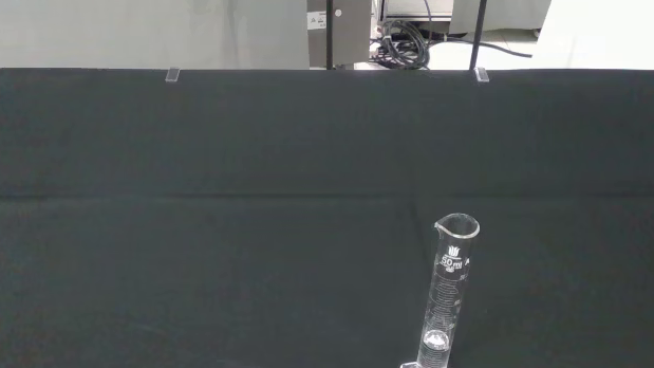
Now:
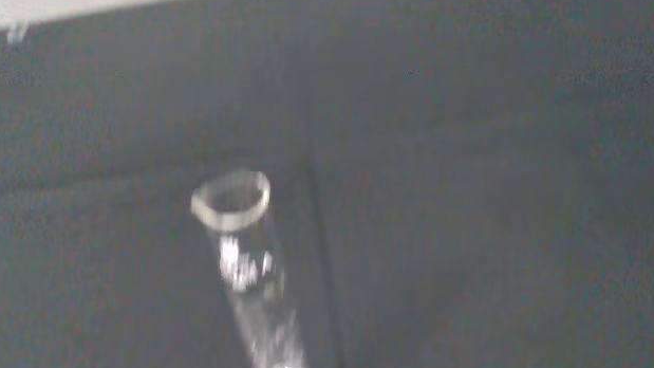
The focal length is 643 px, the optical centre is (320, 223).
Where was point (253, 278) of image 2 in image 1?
[459, 266]
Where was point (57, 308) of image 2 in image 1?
[244, 280]
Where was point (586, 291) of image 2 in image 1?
[614, 321]
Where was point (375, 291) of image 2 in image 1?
[469, 301]
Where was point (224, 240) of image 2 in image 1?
[450, 246]
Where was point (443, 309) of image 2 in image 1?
[516, 320]
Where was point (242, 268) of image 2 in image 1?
[456, 259]
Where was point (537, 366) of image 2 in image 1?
[580, 363]
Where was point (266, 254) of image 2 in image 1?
[469, 256]
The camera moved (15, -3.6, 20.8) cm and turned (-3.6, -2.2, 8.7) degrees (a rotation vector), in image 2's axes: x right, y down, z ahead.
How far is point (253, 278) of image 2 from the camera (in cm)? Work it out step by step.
Same point in image 1: (459, 266)
Lens distortion: small
With the camera's turn undone = (459, 266) rotated by (3.6, 2.2, -8.7) degrees = (487, 202)
Parallax in x = 487 - 253 = 234 px
Pixels from centre = 487 - 320 = 167 px
Depth = (focal length × move right - pixels from centre × move ahead) / parallax = (643 × 15 - 167 × 20.8) / 234 = (9645 - 3473.6) / 234 = 6171.4 / 234 = 26.4 cm
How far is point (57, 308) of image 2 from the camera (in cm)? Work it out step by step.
Same point in image 1: (244, 280)
Lens distortion: small
With the camera's turn undone = (244, 280) rotated by (3.6, 2.2, -8.7) degrees = (275, 248)
Parallax in x = 275 - 57 = 218 px
Pixels from centre = 275 - 320 = -45 px
Depth = (focal length × move right - pixels from centre × move ahead) / parallax = (643 × 15 - (-45) × 20.8) / 218 = (9645 - (-936)) / 218 = 10581 / 218 = 48.5 cm
